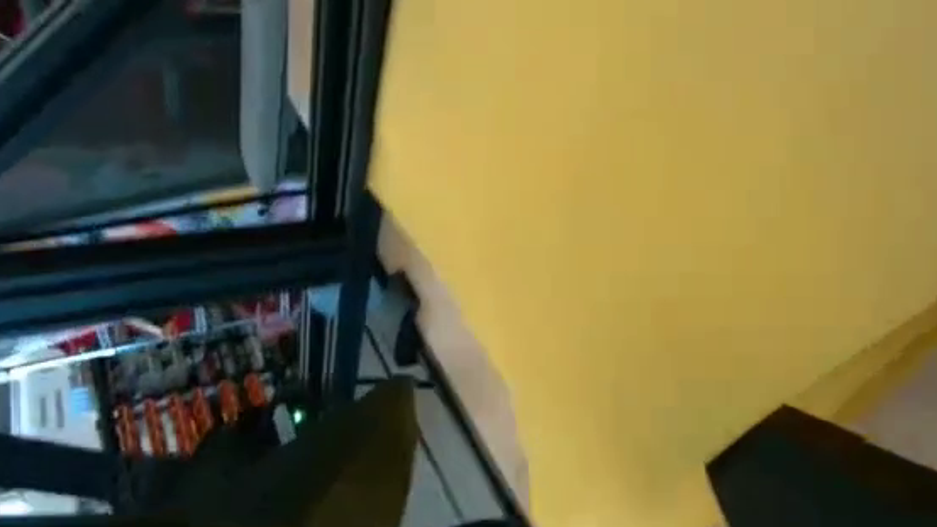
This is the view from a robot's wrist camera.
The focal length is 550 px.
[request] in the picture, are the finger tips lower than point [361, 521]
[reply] No.
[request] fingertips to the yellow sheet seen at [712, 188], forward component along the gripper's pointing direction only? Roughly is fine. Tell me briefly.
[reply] 3 cm or so.
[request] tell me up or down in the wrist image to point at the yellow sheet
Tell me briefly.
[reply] Move the hand up.
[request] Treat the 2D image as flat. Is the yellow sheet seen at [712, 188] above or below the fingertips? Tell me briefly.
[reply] The yellow sheet seen at [712, 188] appears above the fingertips in the 2D image.
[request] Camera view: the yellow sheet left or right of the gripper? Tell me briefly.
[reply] My answer: right.
